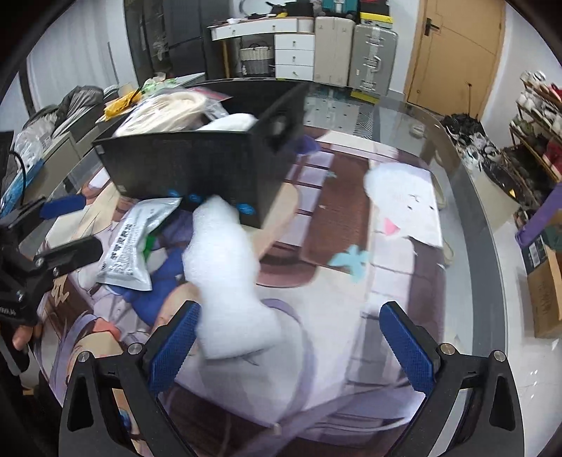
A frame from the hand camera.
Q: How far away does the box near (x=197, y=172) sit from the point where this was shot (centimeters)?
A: 12.1 centimeters or so.
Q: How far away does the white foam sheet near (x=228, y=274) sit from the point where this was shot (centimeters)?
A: 11.3 centimeters or so.
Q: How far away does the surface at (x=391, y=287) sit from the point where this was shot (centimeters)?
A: 12.8 centimeters or so.
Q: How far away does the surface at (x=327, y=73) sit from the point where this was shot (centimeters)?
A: 138.4 centimeters or so.
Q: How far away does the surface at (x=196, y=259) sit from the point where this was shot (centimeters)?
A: 11.6 centimeters or so.
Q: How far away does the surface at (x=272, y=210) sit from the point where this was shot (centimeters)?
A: 16.2 centimeters or so.
